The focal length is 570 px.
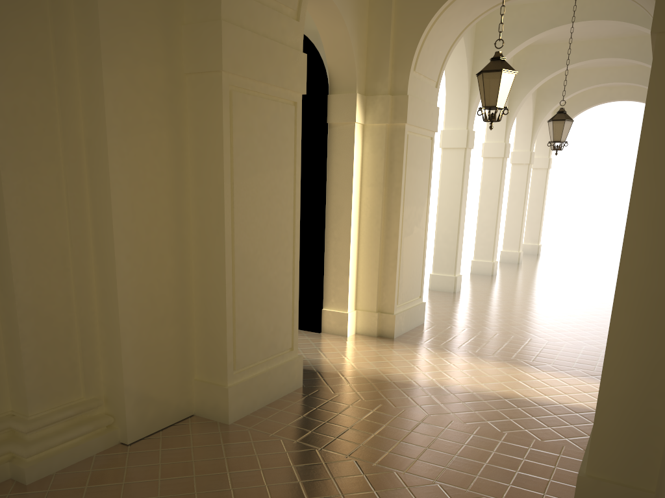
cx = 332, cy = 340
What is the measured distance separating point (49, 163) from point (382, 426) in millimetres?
4118

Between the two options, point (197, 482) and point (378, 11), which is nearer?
point (197, 482)

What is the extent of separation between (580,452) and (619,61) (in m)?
16.7

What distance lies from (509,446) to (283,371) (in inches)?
109

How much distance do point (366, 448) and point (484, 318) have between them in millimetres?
6927

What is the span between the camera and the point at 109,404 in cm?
566

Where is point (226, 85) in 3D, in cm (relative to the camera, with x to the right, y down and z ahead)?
(-101, -244, 544)

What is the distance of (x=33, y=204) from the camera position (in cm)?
477

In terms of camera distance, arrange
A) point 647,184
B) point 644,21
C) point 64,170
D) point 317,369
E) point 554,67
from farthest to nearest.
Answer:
point 554,67
point 644,21
point 317,369
point 64,170
point 647,184

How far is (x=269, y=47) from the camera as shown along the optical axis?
5854 mm

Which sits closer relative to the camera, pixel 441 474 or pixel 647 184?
pixel 647 184

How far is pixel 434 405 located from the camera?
6965mm

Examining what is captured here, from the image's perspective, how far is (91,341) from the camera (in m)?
5.44

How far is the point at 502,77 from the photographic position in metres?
6.72

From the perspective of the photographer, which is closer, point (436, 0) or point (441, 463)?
point (441, 463)

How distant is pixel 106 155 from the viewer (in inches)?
195

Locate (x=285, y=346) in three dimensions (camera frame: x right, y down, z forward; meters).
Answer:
(-0.58, 0.09, 7.06)

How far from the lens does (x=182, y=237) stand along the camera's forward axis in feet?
19.2

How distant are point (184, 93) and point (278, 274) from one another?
2160mm

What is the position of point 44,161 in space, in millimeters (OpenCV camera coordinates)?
(-2431, -1503, 4800)

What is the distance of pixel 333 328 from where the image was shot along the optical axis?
10115mm

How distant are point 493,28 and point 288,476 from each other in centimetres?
1215

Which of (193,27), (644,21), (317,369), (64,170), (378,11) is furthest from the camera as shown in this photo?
(644,21)
